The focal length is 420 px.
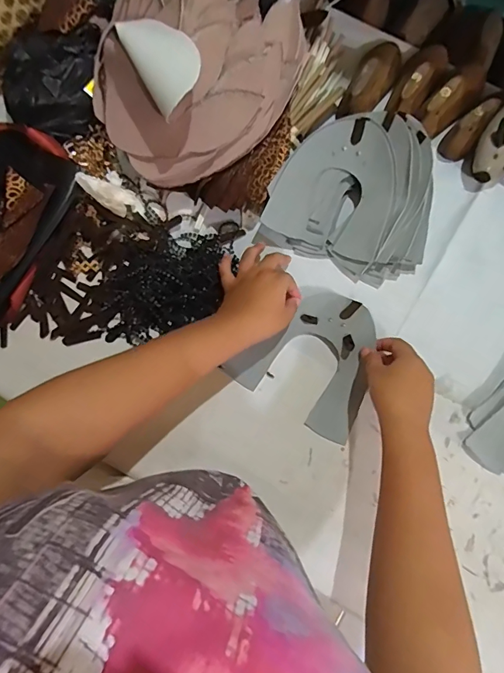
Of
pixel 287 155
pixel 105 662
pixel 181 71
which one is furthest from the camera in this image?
pixel 287 155

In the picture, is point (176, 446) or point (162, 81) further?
point (176, 446)

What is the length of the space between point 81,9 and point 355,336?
50.7 cm

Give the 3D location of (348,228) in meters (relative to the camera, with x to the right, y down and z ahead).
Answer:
(0.120, -0.134, 0.526)

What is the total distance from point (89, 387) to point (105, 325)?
0.188 metres

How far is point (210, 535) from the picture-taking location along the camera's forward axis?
26.1cm

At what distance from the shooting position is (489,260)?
53.7cm

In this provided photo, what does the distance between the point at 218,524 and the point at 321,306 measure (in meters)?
0.304

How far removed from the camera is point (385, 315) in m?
0.517

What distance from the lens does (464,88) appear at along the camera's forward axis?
54.5cm

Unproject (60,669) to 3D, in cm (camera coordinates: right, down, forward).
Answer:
(-6.6, 11.6, 14.7)

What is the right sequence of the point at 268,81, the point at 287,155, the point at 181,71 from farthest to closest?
1. the point at 287,155
2. the point at 268,81
3. the point at 181,71

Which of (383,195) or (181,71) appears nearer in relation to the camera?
(181,71)

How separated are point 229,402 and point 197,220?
233 millimetres

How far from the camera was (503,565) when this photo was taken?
458 millimetres

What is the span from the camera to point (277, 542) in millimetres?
300

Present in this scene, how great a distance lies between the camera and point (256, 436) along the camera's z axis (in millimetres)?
482

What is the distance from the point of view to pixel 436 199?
55.4 cm

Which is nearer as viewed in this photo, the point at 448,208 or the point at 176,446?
the point at 176,446

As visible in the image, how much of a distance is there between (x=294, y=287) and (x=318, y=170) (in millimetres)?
153

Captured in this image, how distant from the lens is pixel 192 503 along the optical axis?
0.996ft

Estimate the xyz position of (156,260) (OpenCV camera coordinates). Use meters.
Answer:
(-0.113, -0.091, 0.505)

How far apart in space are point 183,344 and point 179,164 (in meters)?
0.229
